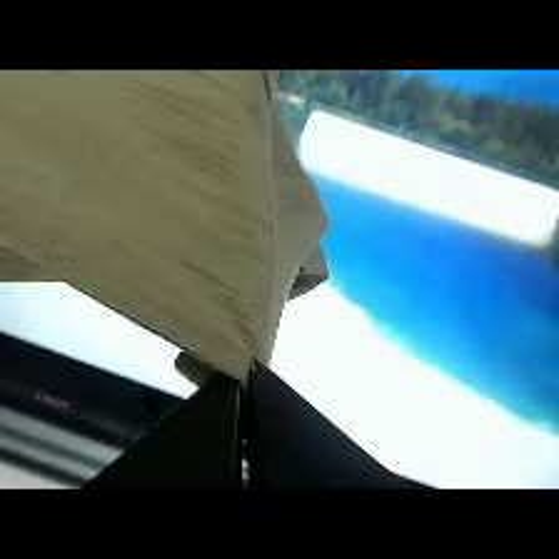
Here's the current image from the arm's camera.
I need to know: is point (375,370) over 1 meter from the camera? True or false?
false
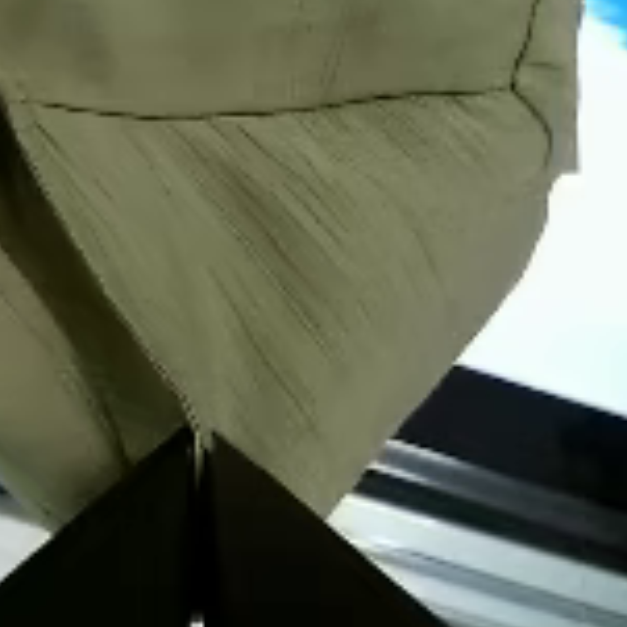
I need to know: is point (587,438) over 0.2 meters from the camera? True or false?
true
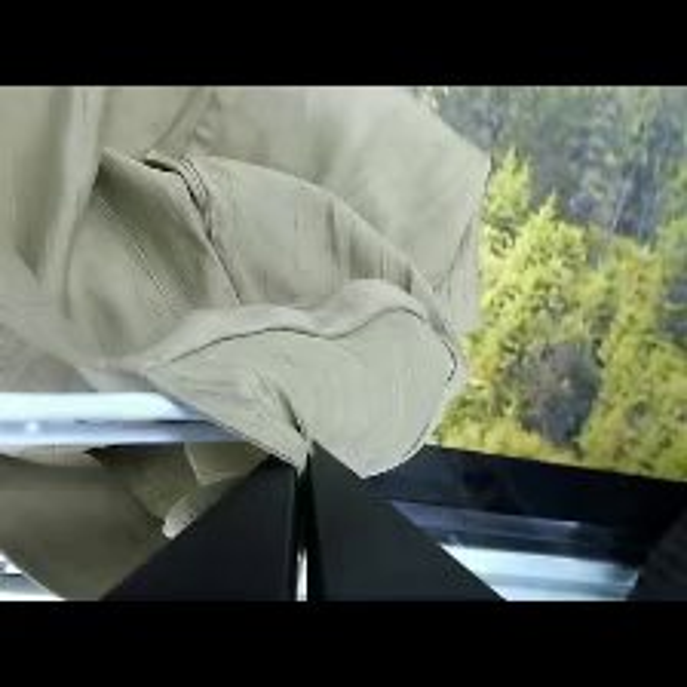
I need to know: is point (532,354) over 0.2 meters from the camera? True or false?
true
